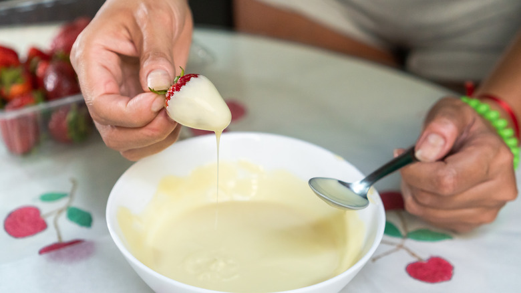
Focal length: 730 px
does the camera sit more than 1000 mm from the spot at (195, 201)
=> no
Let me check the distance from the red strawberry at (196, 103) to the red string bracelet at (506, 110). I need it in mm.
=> roughly 254 mm
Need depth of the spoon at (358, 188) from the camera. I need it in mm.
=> roughly 443 mm
